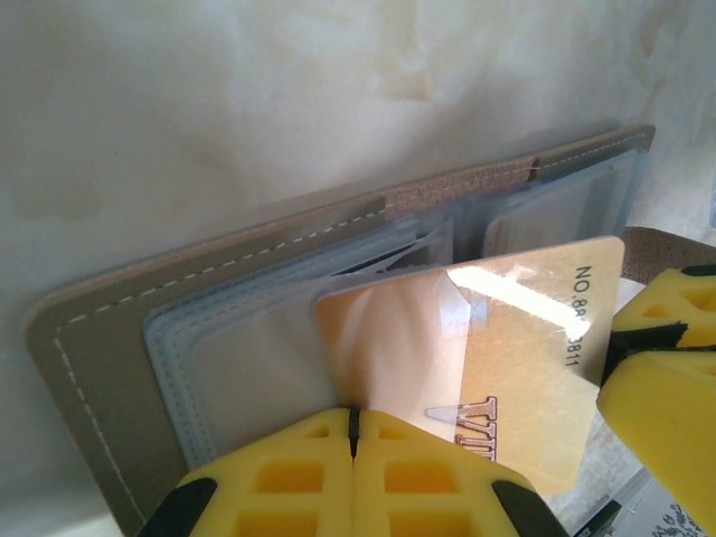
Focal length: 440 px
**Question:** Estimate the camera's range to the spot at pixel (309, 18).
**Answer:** 6.1 centimeters.

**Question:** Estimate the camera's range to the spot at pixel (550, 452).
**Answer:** 10.3 centimeters.

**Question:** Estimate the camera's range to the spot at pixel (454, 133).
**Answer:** 8.8 centimeters.

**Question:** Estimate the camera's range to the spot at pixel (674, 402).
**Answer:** 7.5 centimeters.

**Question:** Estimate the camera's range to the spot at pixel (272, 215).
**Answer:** 7.1 centimeters.

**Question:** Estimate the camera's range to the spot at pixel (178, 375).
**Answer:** 6.8 centimeters.

